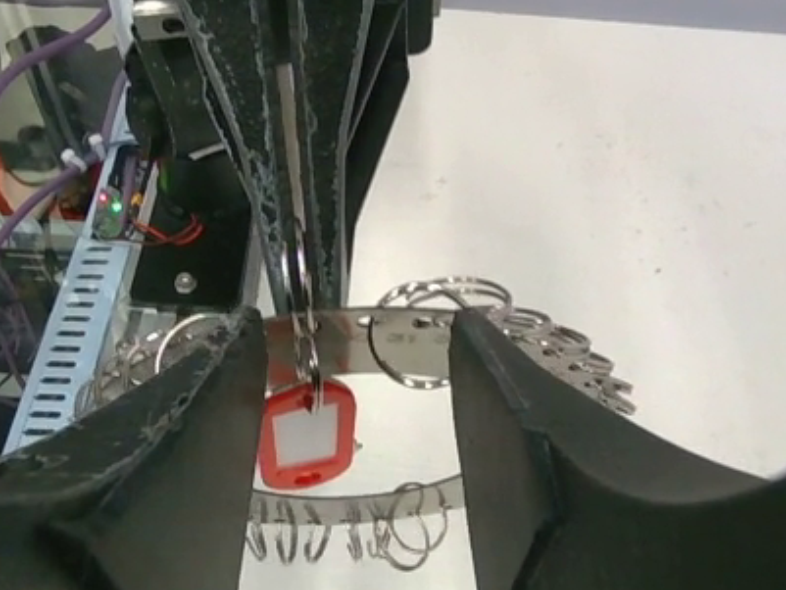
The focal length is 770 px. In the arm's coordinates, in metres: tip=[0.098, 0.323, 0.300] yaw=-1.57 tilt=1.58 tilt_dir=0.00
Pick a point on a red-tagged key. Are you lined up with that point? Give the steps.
Red-tagged key: pixel (304, 443)
Spot straight below the gripper: (356, 338)
Offset right in the image: about -0.011 m
Offset up in the image: about -0.012 m
Image right, in the arm's axes = (cos(yaw), sin(yaw)) = (cos(-1.57), sin(-1.57)) = (0.001, -1.000)
Image up, in the arm's axes = (-sin(yaw), cos(yaw)) = (1.000, 0.001)
Move = offset right * image right + offset up * image up = -0.011 * (0.001, -1.000) + (-0.012) * (1.000, 0.001) = (-0.012, 0.011) m
New position = tip + move = (0.098, 0.323) + (-0.012, 0.011) = (0.086, 0.334) m
Distance to move = sqrt((-0.012)^2 + 0.011^2) = 0.016 m
Lined up (within 0.02 m)? 0.016 < 0.02, so yes
